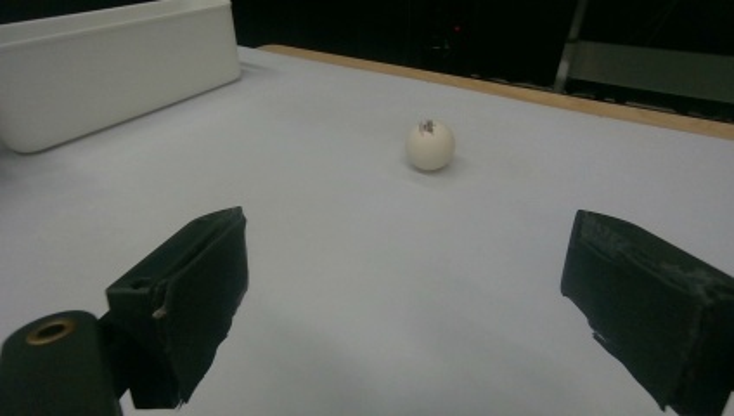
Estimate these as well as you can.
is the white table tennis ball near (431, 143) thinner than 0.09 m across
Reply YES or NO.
YES.
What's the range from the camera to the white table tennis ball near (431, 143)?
Approx. 29.0 cm.
